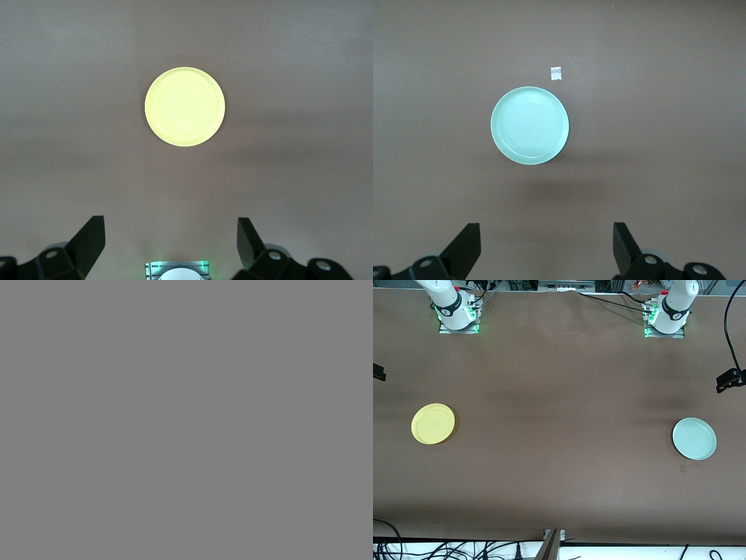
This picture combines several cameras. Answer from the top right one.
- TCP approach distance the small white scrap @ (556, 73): 379 millimetres
